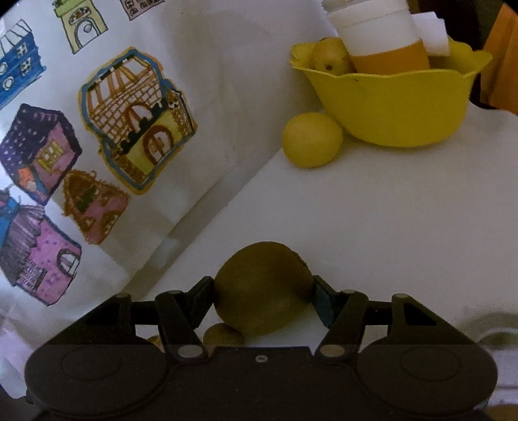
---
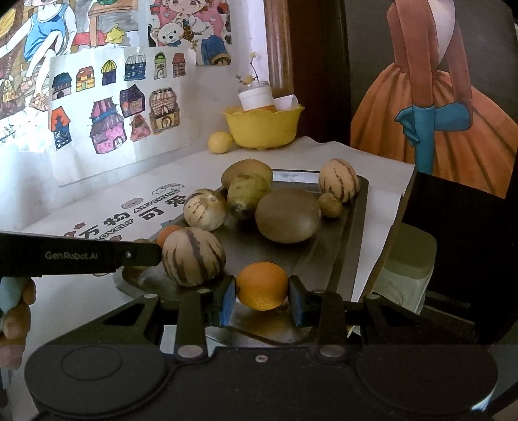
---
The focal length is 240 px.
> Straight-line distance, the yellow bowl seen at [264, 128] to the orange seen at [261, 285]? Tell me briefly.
Around 18.5 inches, point to point.
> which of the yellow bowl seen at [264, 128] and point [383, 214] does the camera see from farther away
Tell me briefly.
Probably the yellow bowl seen at [264, 128].
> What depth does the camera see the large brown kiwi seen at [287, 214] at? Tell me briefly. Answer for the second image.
Maybe 8.6 inches.
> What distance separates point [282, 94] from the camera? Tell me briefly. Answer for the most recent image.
Somewhere near 24.5 inches.
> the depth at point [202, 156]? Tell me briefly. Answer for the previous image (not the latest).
It's roughly 8.4 inches from the lens.
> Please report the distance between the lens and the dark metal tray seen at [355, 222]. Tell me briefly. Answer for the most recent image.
9.0 inches or so.
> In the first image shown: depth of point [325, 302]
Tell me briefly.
Somewhere near 4.1 inches.
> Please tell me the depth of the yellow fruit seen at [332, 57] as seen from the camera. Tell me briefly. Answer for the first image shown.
Roughly 8.0 inches.
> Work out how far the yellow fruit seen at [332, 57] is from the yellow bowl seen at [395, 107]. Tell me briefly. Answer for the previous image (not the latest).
3.8 inches or so.
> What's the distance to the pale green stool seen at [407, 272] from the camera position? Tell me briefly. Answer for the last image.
Somewhere near 22.0 inches.
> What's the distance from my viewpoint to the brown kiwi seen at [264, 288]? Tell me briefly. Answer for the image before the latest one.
Roughly 4.5 inches.
